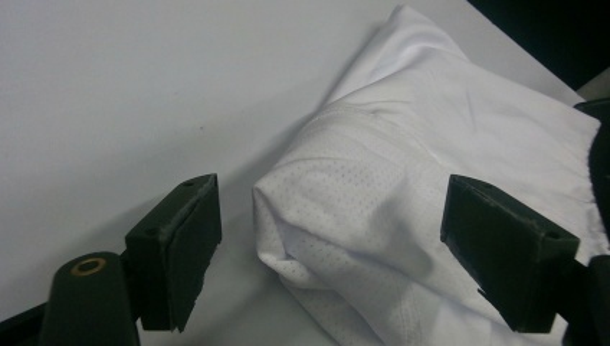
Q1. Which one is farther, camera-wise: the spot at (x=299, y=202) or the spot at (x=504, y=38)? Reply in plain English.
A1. The spot at (x=504, y=38) lies farther out.

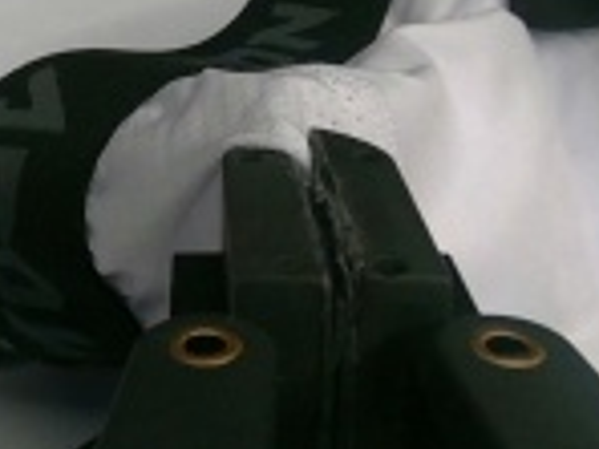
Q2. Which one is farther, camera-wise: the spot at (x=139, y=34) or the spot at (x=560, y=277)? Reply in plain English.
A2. The spot at (x=139, y=34) lies farther out.

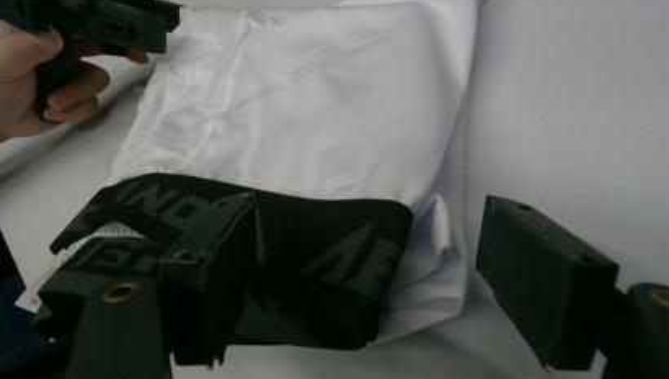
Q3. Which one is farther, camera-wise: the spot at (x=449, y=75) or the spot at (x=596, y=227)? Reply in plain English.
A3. The spot at (x=449, y=75) lies farther out.

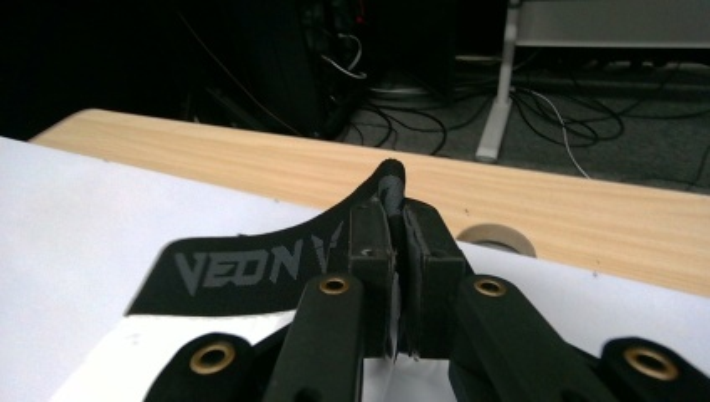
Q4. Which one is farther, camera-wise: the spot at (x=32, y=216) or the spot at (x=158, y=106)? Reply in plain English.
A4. The spot at (x=158, y=106) lies farther out.

